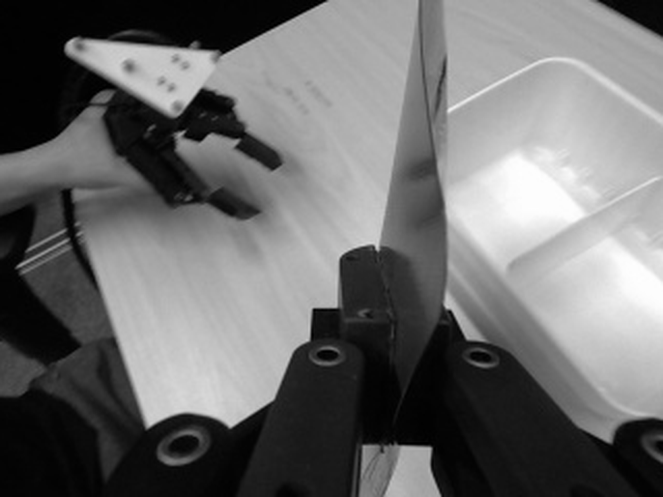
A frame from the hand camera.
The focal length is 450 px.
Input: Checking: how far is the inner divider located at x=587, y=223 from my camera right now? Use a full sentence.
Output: The inner divider located at x=587, y=223 lies at roughly 12.2 in from the camera.
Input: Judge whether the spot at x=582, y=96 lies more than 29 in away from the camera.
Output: No.
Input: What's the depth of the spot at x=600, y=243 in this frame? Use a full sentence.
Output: The distance between the lens and the spot at x=600, y=243 is 14.1 in.
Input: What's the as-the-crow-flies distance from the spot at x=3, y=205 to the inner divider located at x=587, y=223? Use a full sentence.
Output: From the spot at x=3, y=205 to the inner divider located at x=587, y=223 it is 18.3 in.
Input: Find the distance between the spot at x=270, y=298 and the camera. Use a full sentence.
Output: Seen from the camera, the spot at x=270, y=298 lies at a depth of 15.1 in.
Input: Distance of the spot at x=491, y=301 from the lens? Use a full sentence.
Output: From where the picture was taken, the spot at x=491, y=301 is about 13.8 in away.
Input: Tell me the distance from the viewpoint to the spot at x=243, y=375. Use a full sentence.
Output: The range from the camera to the spot at x=243, y=375 is 14.0 in.
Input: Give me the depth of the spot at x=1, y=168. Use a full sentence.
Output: The spot at x=1, y=168 appears at a camera distance of 14.2 in.
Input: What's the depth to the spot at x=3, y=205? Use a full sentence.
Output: The image puts the spot at x=3, y=205 at a depth of 15.1 in.
